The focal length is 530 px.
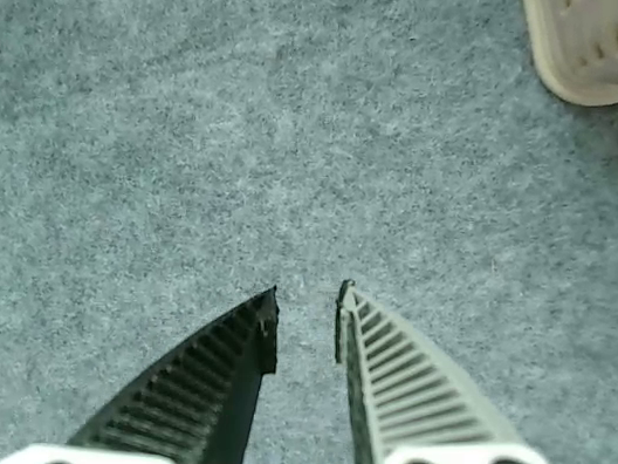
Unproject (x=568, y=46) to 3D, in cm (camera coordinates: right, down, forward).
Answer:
(7.5, -5.3, 15.5)

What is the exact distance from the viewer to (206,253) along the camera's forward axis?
0.691 ft

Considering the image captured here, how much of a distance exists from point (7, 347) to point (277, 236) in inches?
5.65

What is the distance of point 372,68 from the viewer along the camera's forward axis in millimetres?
183

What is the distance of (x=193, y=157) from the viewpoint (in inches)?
8.04

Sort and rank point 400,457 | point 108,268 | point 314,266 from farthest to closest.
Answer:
point 108,268 > point 314,266 > point 400,457

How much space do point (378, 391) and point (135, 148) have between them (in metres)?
0.152

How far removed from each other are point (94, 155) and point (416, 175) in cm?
12.9

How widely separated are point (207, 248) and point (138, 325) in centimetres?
4.8

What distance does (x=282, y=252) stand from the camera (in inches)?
7.99

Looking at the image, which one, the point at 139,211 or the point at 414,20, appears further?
the point at 139,211

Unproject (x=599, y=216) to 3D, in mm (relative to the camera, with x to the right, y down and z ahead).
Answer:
(95, -5, 176)

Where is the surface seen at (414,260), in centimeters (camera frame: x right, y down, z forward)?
(3.8, 1.0, 19.2)

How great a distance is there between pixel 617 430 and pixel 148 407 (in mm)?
168

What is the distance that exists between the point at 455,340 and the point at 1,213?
19.7 centimetres

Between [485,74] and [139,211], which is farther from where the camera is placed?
[139,211]

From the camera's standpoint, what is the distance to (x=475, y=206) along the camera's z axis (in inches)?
7.26

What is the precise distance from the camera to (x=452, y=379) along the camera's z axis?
97mm

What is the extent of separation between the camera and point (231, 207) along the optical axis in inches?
8.05

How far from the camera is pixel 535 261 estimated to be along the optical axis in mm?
183

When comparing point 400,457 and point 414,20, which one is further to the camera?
point 414,20

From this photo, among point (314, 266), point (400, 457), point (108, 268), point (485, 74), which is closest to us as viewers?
point (400, 457)

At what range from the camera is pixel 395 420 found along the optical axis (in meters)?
0.089
